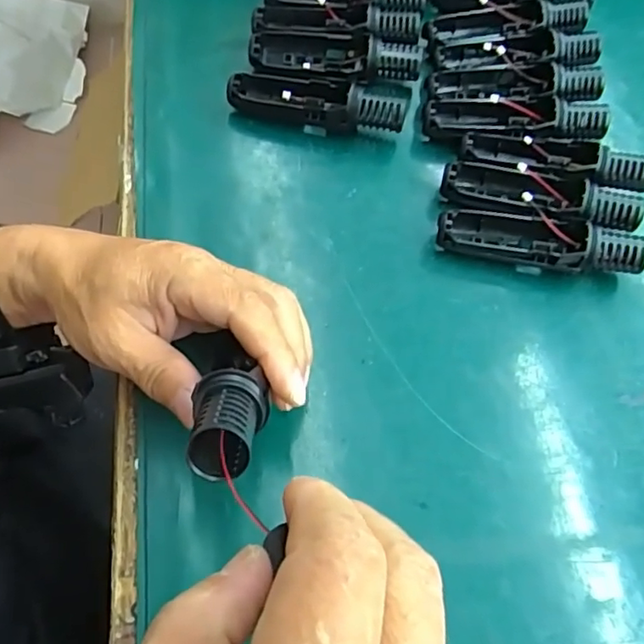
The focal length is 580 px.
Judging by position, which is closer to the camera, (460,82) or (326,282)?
(326,282)

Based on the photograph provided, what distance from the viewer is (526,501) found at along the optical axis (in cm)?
30.4

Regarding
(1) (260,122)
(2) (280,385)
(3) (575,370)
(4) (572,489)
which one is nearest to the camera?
(2) (280,385)

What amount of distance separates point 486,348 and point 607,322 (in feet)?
0.257

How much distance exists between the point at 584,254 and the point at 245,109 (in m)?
0.246

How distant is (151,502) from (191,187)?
0.204 m

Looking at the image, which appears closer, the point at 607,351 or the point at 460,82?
the point at 607,351

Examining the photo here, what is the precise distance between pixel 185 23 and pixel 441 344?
330mm

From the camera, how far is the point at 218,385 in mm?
227

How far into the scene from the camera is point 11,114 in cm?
135.3

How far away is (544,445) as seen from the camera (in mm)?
318

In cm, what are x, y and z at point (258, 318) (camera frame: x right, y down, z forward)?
(-2.8, -0.1, 25.0)

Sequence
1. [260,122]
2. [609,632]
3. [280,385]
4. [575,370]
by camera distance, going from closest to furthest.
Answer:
[280,385]
[609,632]
[575,370]
[260,122]

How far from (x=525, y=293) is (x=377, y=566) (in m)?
0.270

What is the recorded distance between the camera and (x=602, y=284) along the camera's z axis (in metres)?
0.367

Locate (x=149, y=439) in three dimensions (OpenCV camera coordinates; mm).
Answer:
(-94, 64, 311)

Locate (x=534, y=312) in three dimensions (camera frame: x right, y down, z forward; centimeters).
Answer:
(13.0, -0.5, 35.5)

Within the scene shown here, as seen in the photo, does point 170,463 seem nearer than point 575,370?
Yes

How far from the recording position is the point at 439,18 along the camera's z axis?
0.447 meters

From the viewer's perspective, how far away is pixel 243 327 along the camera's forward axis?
24.7 centimetres

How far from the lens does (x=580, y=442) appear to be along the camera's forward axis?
12.54 inches

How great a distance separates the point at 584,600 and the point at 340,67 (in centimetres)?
36.8

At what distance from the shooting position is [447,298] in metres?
0.358
